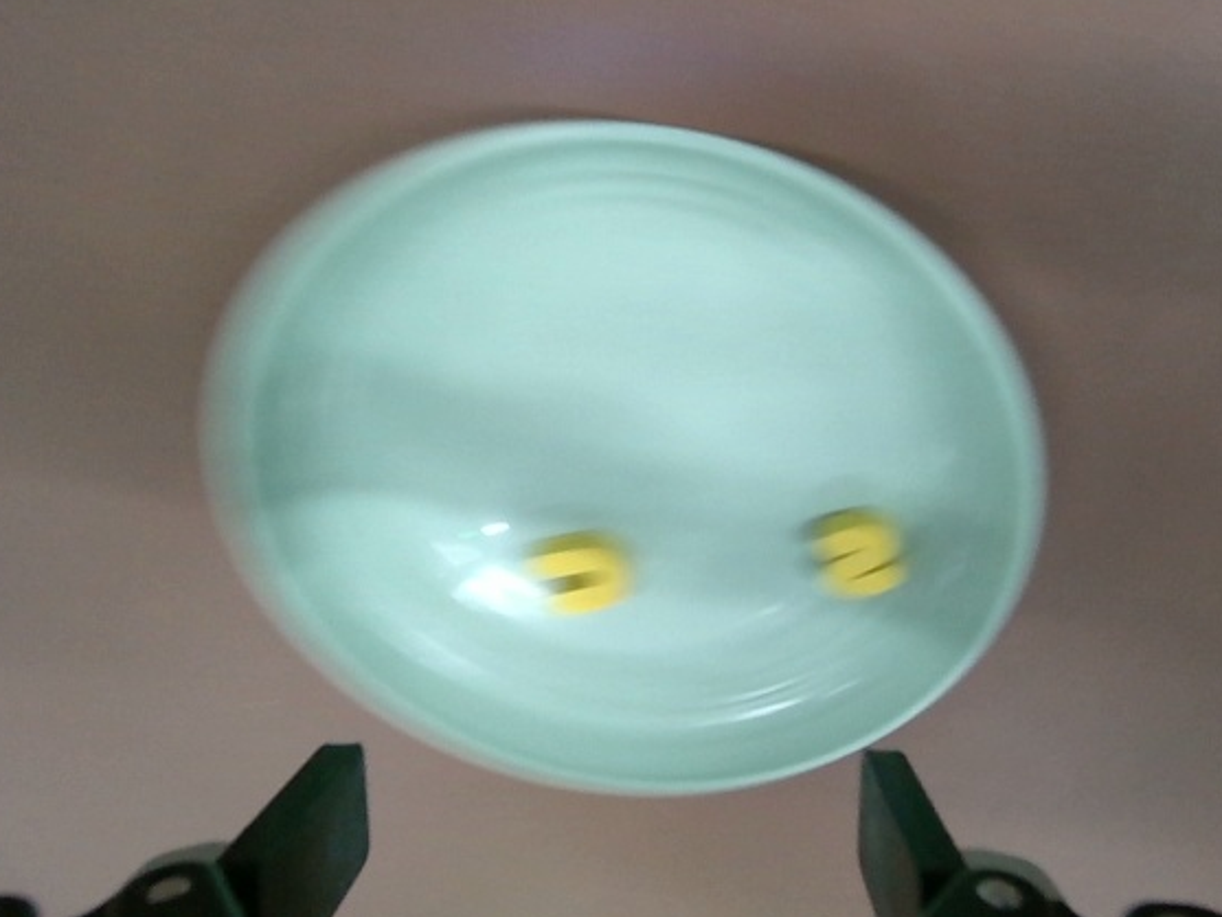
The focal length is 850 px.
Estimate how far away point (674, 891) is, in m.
0.346
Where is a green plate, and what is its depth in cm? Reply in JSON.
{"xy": [630, 303], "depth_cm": 19.9}
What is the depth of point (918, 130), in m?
0.180
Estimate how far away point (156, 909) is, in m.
0.101
